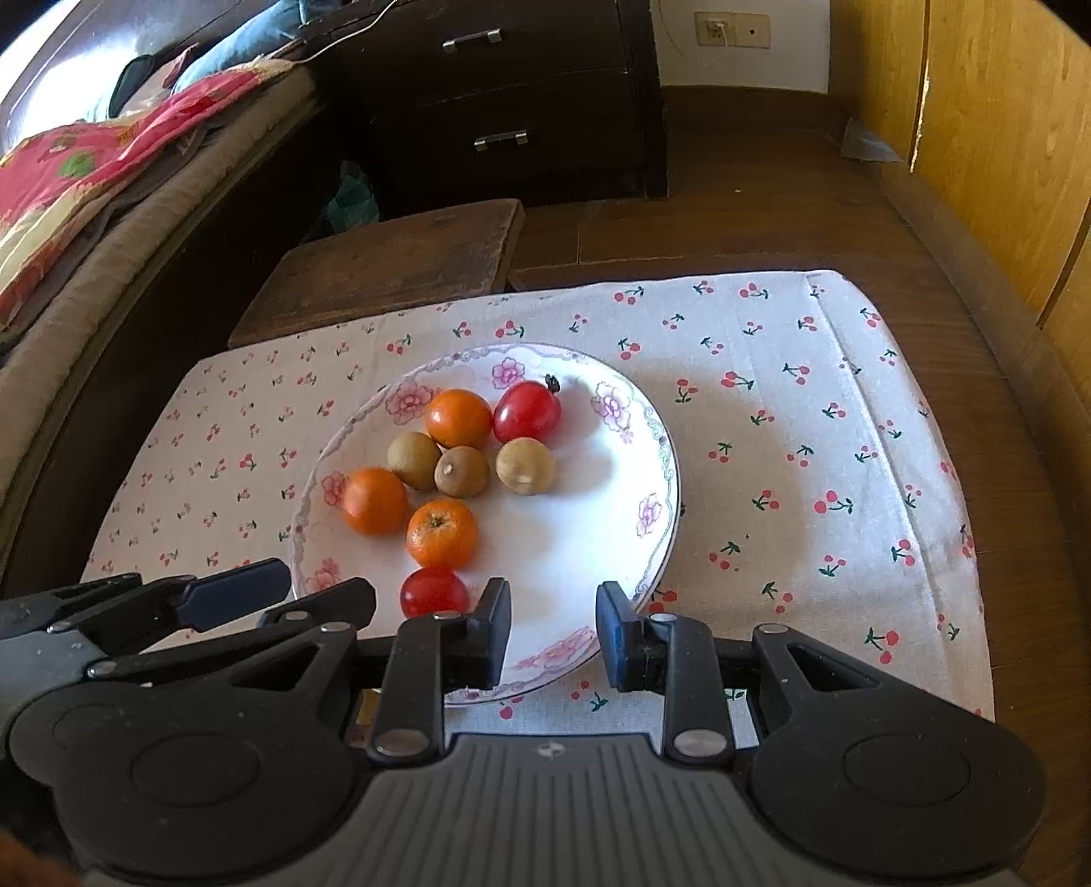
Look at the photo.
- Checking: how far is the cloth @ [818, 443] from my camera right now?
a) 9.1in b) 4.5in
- a) 9.1in
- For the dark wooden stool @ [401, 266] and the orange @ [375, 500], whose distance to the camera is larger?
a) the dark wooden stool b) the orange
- a) the dark wooden stool
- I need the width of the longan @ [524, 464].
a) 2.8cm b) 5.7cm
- a) 2.8cm
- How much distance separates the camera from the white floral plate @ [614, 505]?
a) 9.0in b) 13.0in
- a) 9.0in
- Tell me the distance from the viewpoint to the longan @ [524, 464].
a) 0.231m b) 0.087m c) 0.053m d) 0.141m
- a) 0.231m
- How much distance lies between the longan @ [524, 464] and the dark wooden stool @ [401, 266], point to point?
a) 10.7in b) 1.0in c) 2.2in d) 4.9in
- a) 10.7in
